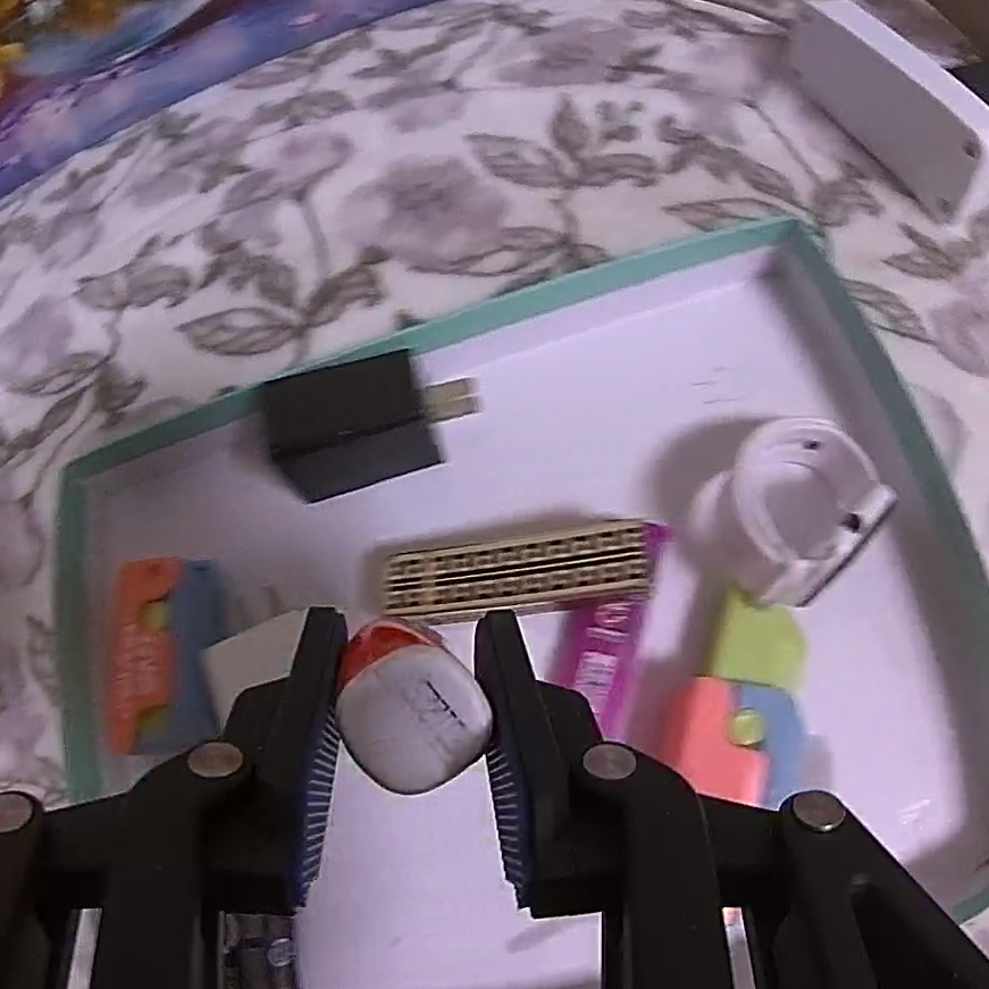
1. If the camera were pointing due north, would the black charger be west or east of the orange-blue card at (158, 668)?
East.
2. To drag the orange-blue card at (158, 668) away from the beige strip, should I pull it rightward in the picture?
No.
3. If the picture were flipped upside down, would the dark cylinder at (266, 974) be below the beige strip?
No.
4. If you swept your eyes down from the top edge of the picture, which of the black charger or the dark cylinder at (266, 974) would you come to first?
The black charger.
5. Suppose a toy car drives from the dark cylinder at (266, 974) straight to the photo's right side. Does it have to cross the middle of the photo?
Yes.
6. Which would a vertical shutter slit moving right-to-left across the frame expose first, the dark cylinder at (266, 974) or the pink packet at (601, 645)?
The pink packet.
